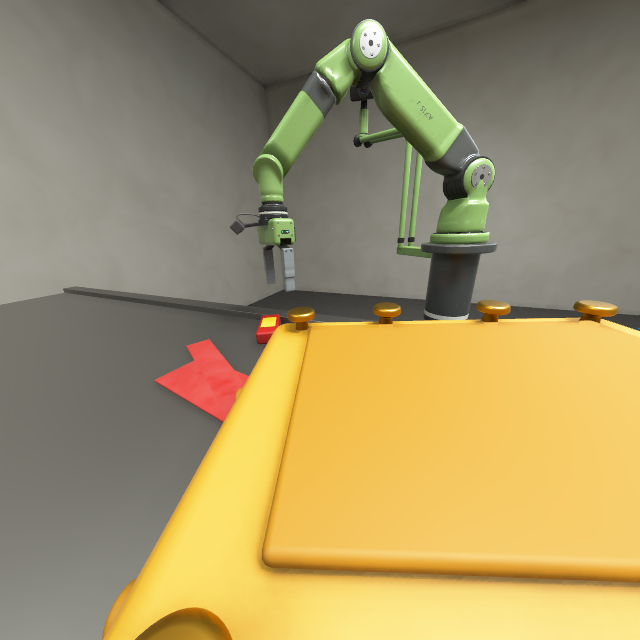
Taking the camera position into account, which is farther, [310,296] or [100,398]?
[310,296]

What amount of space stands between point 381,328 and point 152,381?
40.8cm

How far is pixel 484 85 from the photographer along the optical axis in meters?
2.33

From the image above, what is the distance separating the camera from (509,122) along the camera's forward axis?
92.59 inches

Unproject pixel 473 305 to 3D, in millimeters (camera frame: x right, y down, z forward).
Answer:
(1963, -185, 2961)

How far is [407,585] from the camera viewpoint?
7.5 cm

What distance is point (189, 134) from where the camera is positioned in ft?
7.52

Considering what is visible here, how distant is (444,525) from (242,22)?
3595 millimetres

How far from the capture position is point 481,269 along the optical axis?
2.88 m

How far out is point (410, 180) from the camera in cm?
285.5

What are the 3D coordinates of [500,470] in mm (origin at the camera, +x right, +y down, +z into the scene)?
(78, 65, 100)

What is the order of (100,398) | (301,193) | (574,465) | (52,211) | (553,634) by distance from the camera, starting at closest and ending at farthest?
1. (553,634)
2. (574,465)
3. (100,398)
4. (52,211)
5. (301,193)

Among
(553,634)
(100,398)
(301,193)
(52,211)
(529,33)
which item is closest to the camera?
(553,634)

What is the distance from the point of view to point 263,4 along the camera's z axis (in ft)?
6.53

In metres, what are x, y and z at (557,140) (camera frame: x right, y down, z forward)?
(2.323, -1.756, 2.265)

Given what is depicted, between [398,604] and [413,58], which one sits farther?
[413,58]

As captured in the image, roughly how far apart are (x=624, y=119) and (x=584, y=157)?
32.2 centimetres

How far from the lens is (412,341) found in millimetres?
214

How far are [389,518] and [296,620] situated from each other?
0.04 m

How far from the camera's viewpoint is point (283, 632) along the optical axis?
6.7 centimetres

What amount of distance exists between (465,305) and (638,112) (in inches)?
130.23

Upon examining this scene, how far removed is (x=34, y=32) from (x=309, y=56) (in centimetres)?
236.8

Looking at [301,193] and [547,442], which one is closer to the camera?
[547,442]
